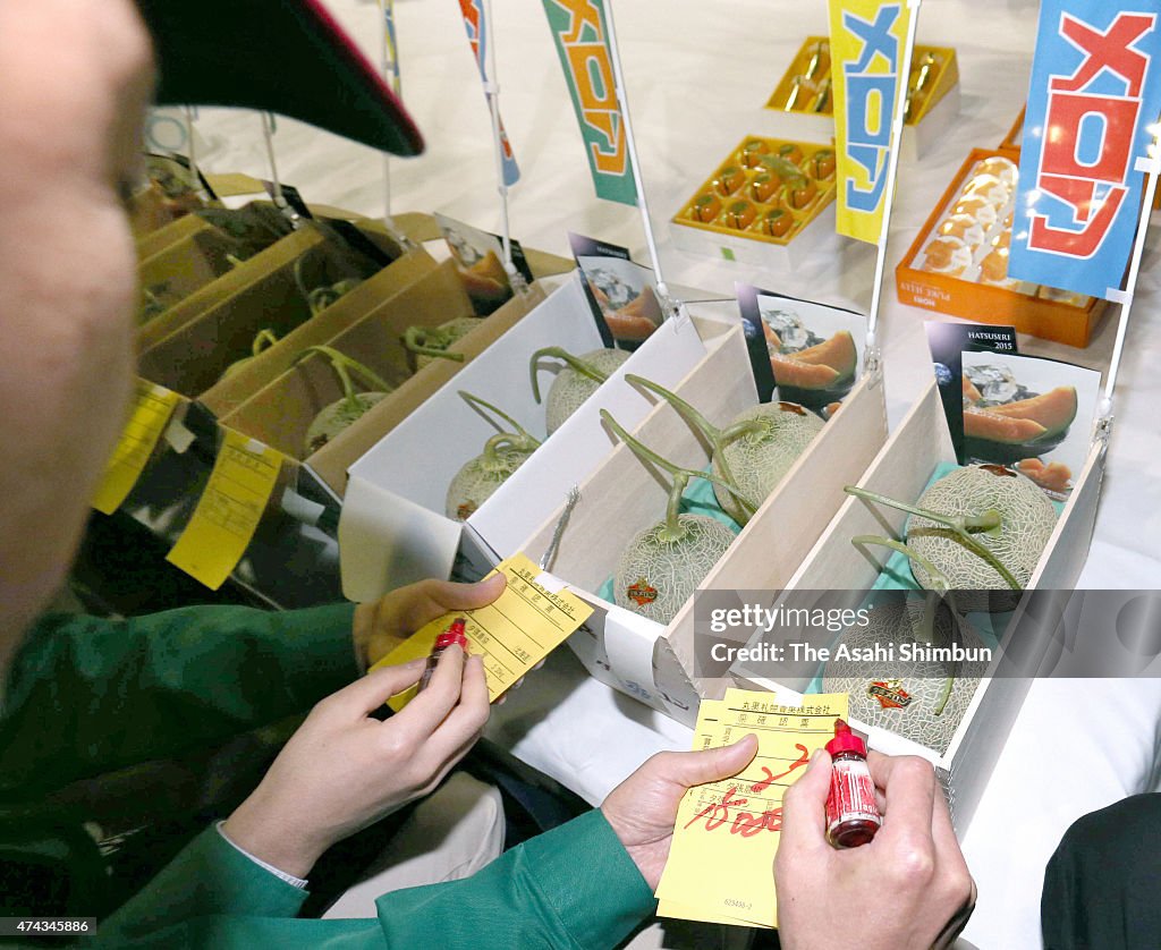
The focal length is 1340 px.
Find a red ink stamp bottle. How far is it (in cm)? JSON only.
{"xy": [850, 791], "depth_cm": 89.1}
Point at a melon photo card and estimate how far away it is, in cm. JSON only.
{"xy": [1028, 416], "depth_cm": 117.6}
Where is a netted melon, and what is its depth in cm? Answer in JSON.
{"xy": [973, 534], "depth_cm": 113.1}
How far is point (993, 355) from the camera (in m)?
1.148
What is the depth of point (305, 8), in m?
0.668
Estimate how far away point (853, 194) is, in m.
1.227
